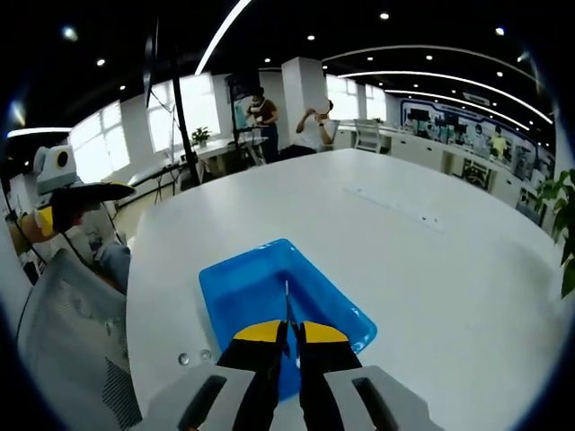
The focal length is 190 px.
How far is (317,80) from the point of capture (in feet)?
9.538

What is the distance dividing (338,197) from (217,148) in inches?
75.05

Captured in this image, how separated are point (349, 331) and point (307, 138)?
218.1 centimetres

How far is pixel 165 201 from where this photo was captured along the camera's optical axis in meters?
0.594

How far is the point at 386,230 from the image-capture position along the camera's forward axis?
13.16 inches

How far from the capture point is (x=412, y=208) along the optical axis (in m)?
0.395

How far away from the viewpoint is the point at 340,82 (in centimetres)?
391.9

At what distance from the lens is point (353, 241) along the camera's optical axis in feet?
1.036

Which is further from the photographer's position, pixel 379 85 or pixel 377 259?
pixel 379 85

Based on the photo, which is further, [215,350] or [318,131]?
[318,131]

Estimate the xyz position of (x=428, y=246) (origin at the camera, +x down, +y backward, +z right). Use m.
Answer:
(0.031, -0.280, 0.253)

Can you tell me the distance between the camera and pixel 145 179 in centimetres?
57.6

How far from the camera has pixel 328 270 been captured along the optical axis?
0.873 feet

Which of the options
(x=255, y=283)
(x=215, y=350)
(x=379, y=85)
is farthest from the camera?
(x=379, y=85)

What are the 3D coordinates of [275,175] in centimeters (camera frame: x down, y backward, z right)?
(-19.7, -67.1, -5.2)

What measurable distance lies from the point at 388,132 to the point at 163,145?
4296mm

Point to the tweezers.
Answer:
[287,303]

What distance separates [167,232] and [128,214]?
3601mm
